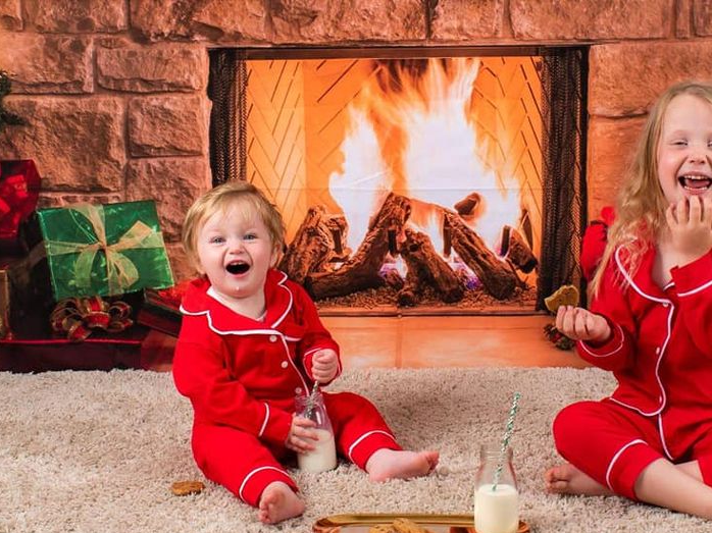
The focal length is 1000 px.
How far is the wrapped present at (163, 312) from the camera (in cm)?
288.3
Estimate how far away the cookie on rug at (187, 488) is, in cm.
177.5
